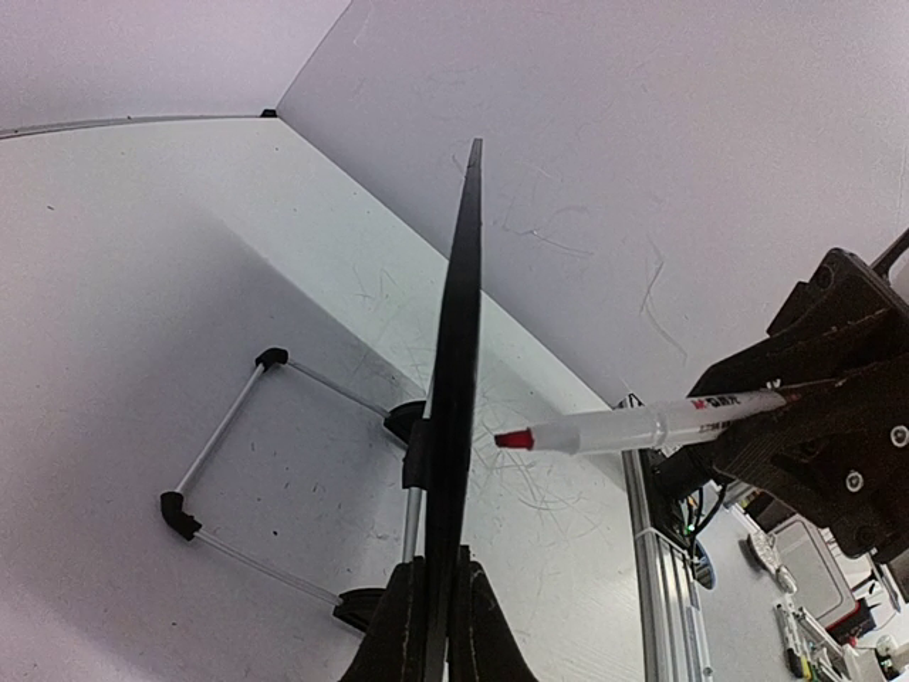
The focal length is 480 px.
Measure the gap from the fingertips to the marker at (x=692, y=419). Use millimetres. 62 millimetres
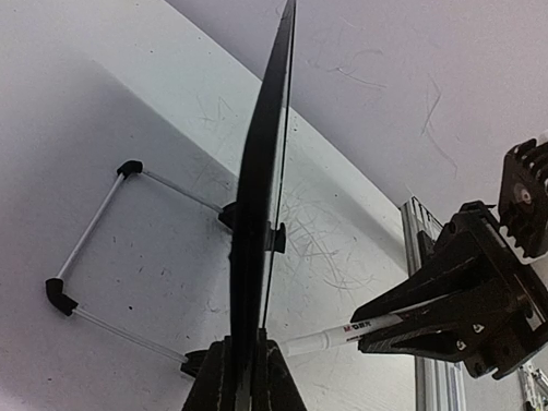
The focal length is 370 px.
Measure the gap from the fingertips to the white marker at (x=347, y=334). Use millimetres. 96 millimetres
